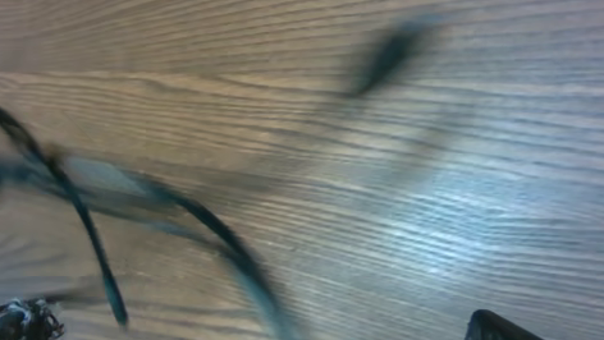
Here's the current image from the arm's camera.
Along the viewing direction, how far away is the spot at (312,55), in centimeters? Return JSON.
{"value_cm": 29.3}
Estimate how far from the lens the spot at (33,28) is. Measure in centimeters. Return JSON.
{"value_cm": 41.7}
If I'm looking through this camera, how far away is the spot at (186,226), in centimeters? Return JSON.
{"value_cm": 30.1}
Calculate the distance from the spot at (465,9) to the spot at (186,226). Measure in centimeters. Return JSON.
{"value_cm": 23.5}
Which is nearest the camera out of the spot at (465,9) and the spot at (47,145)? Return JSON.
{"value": "spot at (465,9)"}
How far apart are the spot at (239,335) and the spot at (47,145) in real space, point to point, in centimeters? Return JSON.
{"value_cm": 26.2}
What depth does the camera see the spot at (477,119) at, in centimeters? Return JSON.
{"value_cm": 24.7}
